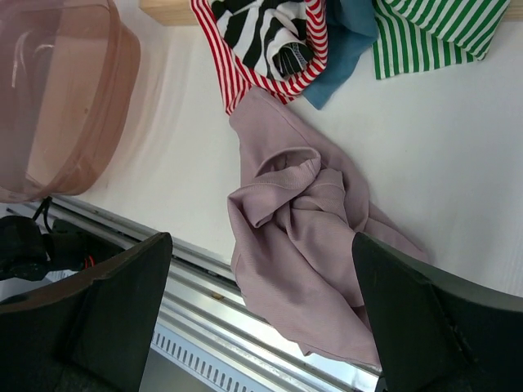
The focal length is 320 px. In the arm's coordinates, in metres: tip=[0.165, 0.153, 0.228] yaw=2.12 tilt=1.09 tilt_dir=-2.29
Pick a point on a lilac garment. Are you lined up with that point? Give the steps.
Lilac garment: at (300, 204)
Spot straight below the gripper: (366, 241)
Error right in the image ≈ -0.057 m
Error up in the image ≈ 0.039 m
Image right, in the arm's axes = (cos(yaw), sin(yaw)) = (cos(2.12), sin(2.12)) = (-0.522, 0.853)
Image up, in the arm's axes = (-sin(yaw), cos(yaw)) = (-0.853, -0.522)
Move = error right × image right + error up × image up = -0.057 × (-0.522, 0.853) + 0.039 × (-0.853, -0.522) = (-0.004, -0.069) m
Goal = tip + move = (0.165, 0.153) + (-0.004, -0.069) = (0.161, 0.084) m
Distance to move = √((-0.004)² + (-0.069)²) = 0.069 m
Lined up (within 0.02 m)? 0.069 ≥ 0.02, so no
